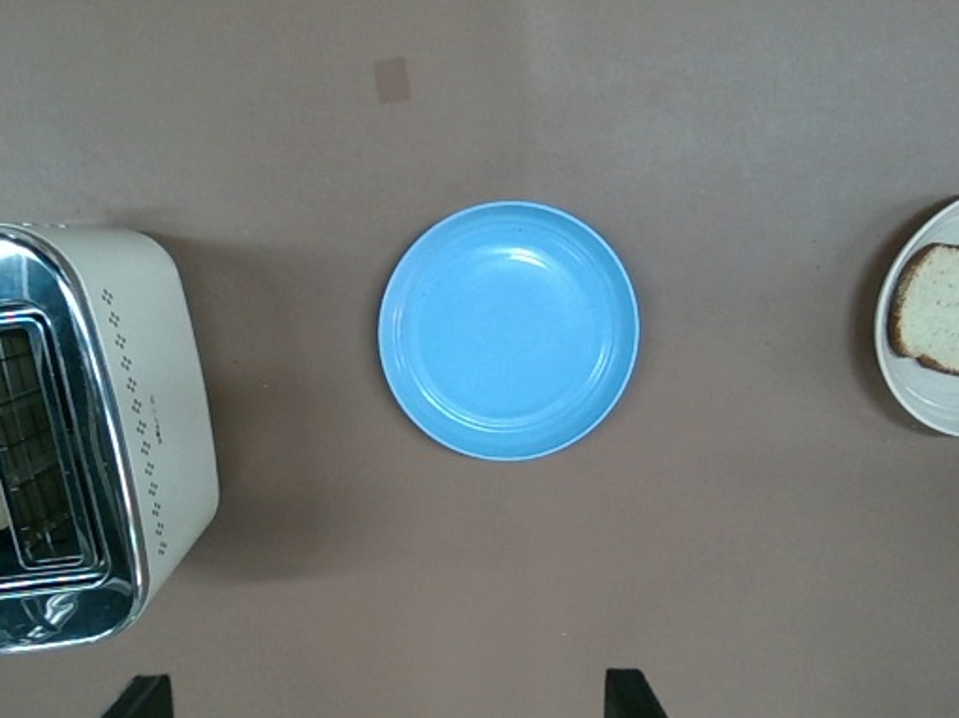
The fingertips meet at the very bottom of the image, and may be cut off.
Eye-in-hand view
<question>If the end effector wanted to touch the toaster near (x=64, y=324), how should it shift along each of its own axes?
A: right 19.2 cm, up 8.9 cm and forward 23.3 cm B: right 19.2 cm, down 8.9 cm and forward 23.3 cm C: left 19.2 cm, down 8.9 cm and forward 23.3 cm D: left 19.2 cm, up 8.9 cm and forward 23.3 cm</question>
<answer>D</answer>
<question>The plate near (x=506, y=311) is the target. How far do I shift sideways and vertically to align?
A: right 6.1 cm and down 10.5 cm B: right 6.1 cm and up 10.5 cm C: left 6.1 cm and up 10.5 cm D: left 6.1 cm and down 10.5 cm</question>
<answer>B</answer>
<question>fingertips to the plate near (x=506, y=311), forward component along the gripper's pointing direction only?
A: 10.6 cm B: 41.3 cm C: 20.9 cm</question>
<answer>B</answer>
